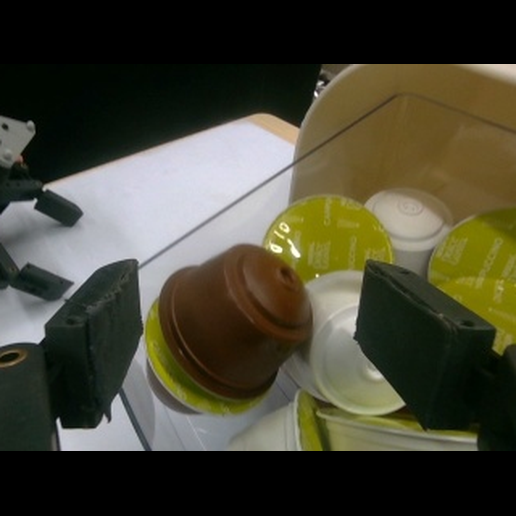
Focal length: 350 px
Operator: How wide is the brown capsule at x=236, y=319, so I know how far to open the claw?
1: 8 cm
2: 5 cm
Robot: 2
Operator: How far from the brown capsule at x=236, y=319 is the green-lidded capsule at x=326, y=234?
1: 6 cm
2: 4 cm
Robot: 1
